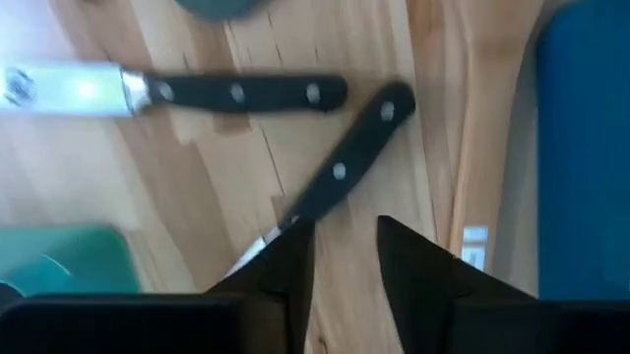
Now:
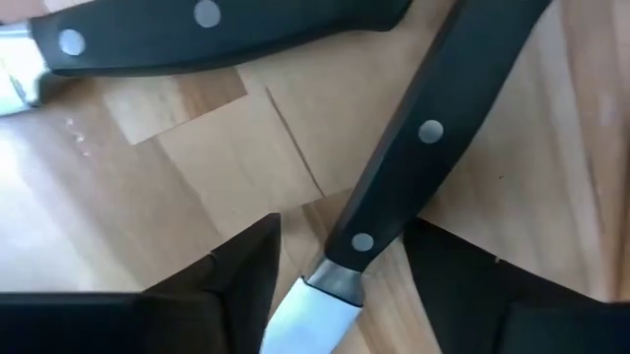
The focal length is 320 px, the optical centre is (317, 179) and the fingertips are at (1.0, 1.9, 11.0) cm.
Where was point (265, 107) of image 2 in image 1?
[260, 139]
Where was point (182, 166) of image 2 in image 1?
[207, 163]
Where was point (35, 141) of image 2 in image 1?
[125, 134]
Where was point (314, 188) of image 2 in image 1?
[279, 189]
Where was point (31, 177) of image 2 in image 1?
[119, 154]
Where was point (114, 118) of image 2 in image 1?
[173, 128]
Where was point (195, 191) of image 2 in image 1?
[210, 178]
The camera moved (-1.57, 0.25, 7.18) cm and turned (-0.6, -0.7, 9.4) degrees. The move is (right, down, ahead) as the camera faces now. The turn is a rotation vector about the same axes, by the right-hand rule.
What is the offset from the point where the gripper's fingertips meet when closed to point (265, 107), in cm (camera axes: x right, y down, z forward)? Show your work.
Same point in image 1: (260, 139)
Lens distortion: small
Without the rotation = (260, 139) rotated by (0.6, 0.7, -9.4) degrees = (258, 145)
Parallax in y = 145 - 107 = 38 px
Pixels from centre = 145 - 179 = -34 px
Depth = (focal length * move down - pixels from centre * move ahead) / parallax = (320 * 0.25 - (-34) * 7.18) / 38 = (80 - (-244.12)) / 38 = 324.12 / 38 = 8.5 cm
Right of the camera = (x - centre x) * depth / focal length = (265 - 317) * 8.5 / 320 = -1.4 cm
Down from the camera = (y - centre y) * depth / focal length = (107 - 179) * 8.5 / 320 = -1.9 cm
Offset = (right, down, depth) - fingertips = (-1.4, -1.9, 8.5) - (1.0, 1.9, 11.0) = (-2.4, -3.8, -2.5) cm
Between the fingers? no
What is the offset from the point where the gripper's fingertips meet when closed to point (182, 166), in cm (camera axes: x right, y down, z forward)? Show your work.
Same point in image 1: (207, 163)
Lens distortion: small
Without the rotation = (207, 163) rotated by (0.6, 0.7, -9.4) degrees = (210, 178)
Parallax in x = 210 - 182 = 28 px
Pixels from centre = 210 - 317 = -107 px
Depth = (focal length * move right - pixels from centre * move ahead) / parallax = (320 * (-1.57) - (-107) * 7.18) / 28 = (-502.4 - (-768.26)) / 28 = 265.86 / 28 = 9.5 cm
Right of the camera = (x - centre x) * depth / focal length = (182 - 317) * 9.5 / 320 = -4.0 cm
Down from the camera = (y - centre y) * depth / focal length = (166 - 179) * 9.5 / 320 = -0.4 cm
Offset = (right, down, depth) - fingertips = (-4.0, -0.4, 9.5) - (1.0, 1.9, 11.0) = (-5.0, -2.3, -1.5) cm
Between the fingers? no
